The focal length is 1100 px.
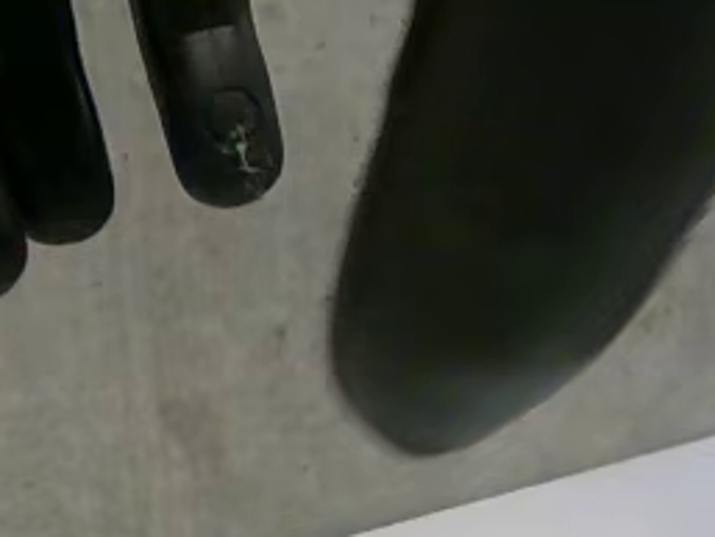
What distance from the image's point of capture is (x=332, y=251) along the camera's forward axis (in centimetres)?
72.5

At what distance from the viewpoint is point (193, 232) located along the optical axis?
670mm

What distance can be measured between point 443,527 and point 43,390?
11.82 inches

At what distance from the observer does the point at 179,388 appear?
0.677 metres

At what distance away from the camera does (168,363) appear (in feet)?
2.202

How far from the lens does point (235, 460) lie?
0.705 meters

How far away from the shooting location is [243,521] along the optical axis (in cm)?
71.3

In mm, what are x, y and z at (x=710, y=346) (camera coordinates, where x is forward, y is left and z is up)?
(919, -271, -63)

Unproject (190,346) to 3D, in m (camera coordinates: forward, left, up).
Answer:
(0.678, 0.105, -0.049)

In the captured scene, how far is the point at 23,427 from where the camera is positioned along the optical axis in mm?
625

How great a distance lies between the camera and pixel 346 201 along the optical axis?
727mm

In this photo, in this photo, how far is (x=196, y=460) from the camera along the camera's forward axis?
2.263 ft

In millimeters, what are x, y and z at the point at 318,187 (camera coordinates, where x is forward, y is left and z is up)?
(713, 27, 51)
